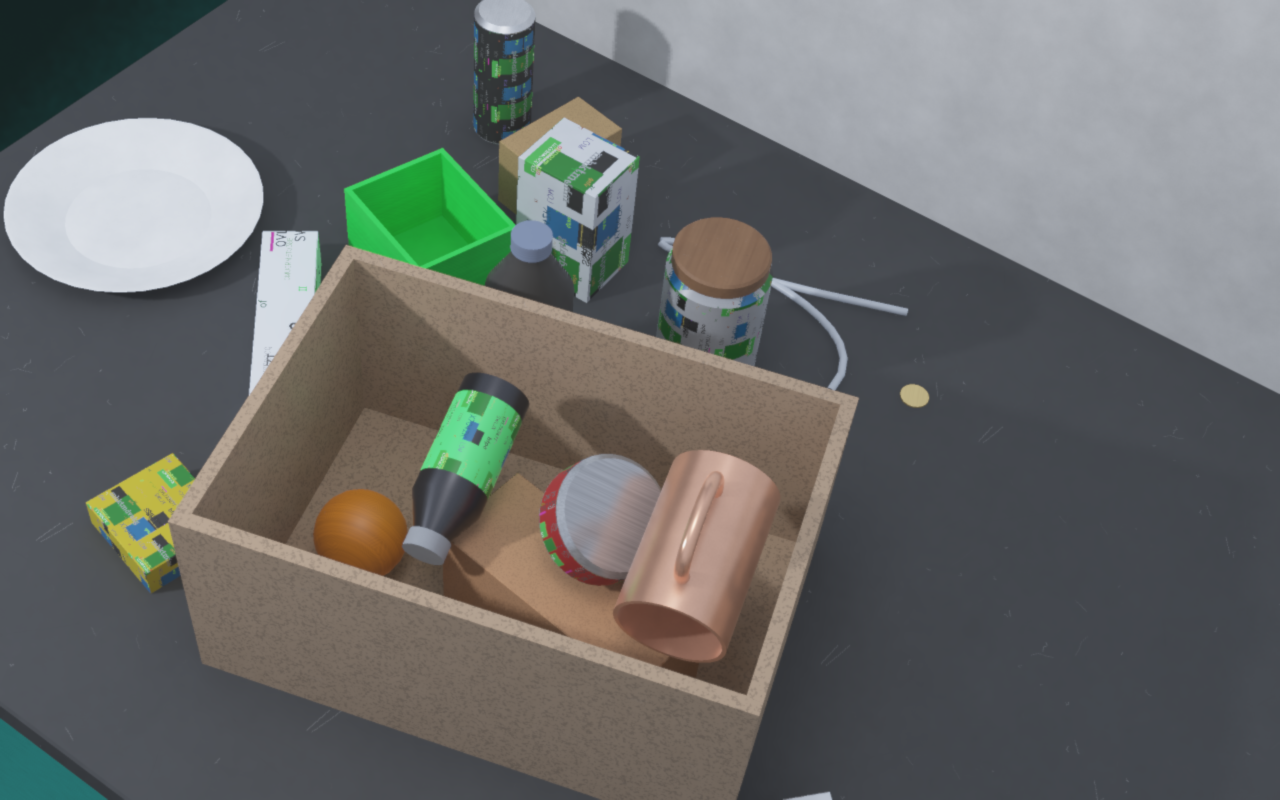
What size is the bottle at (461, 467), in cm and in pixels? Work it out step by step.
Actual size ~ 13.7 cm
Edges: (420, 560), (501, 379)
Size in the image = sqrt((501 - 420)**2 + (560 - 379)**2) = 198 px
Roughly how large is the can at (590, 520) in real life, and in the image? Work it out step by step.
Actual size ~ 8.6 cm
Edges: (569, 575), (617, 455)
Size in the image = sqrt((617 - 569)**2 + (575 - 455)**2) = 129 px
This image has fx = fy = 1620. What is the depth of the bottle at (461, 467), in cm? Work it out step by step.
Depth = focal length * actual size / size in the image = 1620 * 13.7 / 198 = 112.1 cm
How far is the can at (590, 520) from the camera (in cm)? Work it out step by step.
Depth = focal length * actual size / size in the image = 1620 * 8.6 / 129 = 108.0 cm
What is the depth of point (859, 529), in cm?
125.0
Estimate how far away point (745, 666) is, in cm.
116.1
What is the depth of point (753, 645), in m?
1.173
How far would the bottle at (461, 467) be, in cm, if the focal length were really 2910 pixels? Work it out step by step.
Depth = focal length * actual size / size in the image = 2910 * 13.7 / 198 = 201.3 cm
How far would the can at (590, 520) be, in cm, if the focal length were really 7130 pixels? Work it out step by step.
Depth = focal length * actual size / size in the image = 7130 * 8.6 / 129 = 475.3 cm
